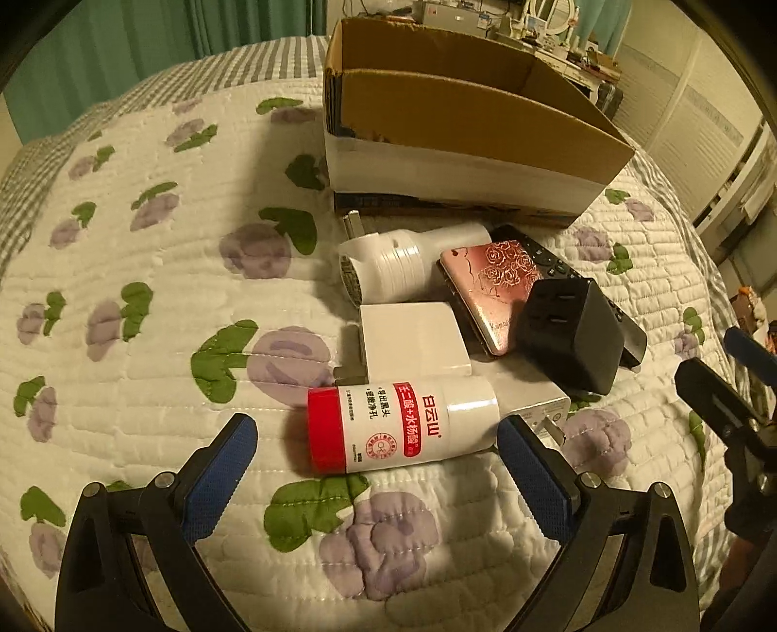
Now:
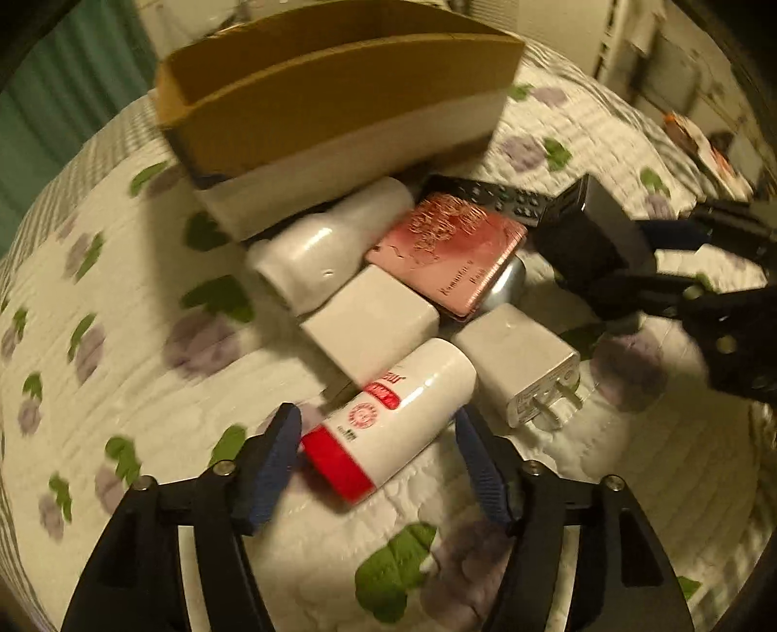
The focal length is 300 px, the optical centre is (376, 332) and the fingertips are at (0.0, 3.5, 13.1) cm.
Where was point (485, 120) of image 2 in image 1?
[576, 204]
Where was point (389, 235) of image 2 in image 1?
[468, 250]
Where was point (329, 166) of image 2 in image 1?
[437, 171]
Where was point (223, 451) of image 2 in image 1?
[226, 335]
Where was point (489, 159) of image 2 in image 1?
[562, 236]
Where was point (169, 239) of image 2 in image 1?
[273, 162]
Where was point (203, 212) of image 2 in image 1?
[312, 157]
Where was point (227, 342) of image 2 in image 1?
[280, 260]
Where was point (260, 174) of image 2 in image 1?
[381, 148]
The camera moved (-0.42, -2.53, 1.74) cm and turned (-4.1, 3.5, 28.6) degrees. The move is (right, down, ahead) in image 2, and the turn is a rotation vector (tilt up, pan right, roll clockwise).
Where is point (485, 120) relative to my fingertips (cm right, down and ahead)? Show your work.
Match in image 1: (576, 204)
Lens distortion: too large to triangulate
Depth ~ 16.1 cm
Right of the camera ~ 7.7 cm
Down from the camera ~ -14.9 cm
From the fingertips = (right, down, depth) - fingertips = (7.7, -14.9, 16.1) - (0.0, 3.5, 13.1) = (7.7, -18.4, 3.0) cm
Would the fingertips close on that exact spot? no
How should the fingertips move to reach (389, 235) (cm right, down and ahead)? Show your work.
Match in image 1: (468, 250)
Lens distortion: too large to triangulate
Depth ~ 16.1 cm
Right of the camera ~ 0.7 cm
Down from the camera ~ -5.4 cm
From the fingertips = (right, down, depth) - fingertips = (0.7, -5.4, 16.1) - (0.0, 3.5, 13.1) = (0.7, -8.9, 3.0) cm
Would the fingertips close on that exact spot? no
